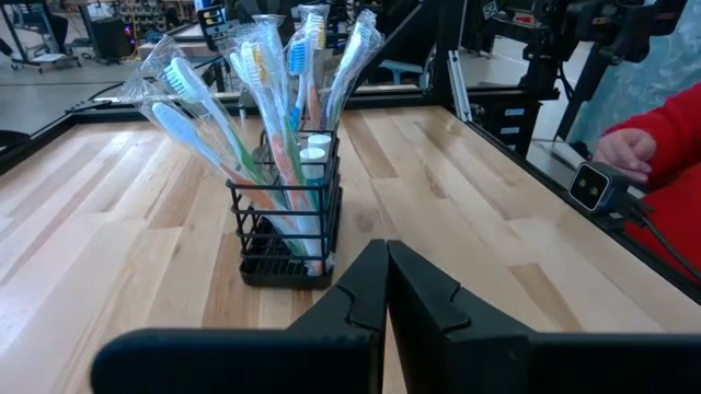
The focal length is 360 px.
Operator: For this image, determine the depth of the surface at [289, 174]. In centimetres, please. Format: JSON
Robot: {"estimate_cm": 27.0}
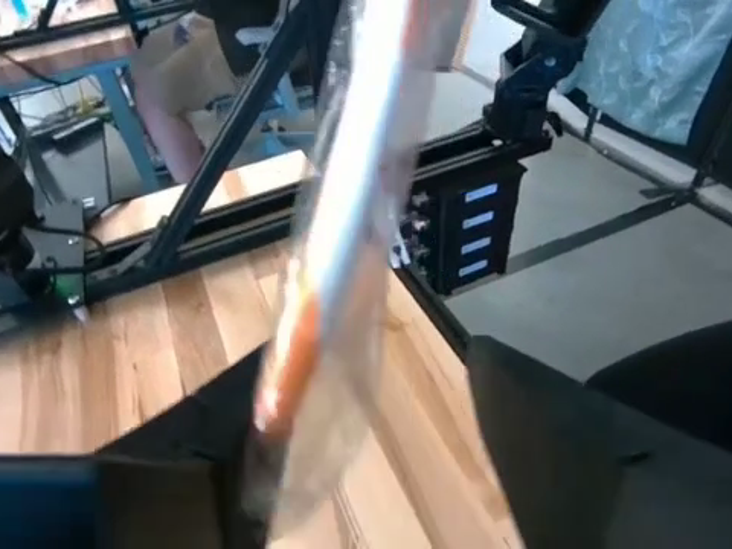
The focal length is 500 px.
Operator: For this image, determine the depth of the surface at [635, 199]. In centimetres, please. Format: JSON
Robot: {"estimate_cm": 191.1}
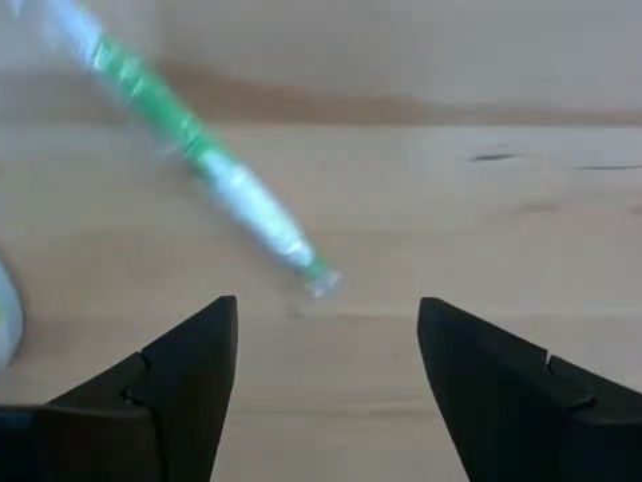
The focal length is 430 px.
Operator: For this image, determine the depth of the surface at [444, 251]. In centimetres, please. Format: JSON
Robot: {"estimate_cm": 19.1}
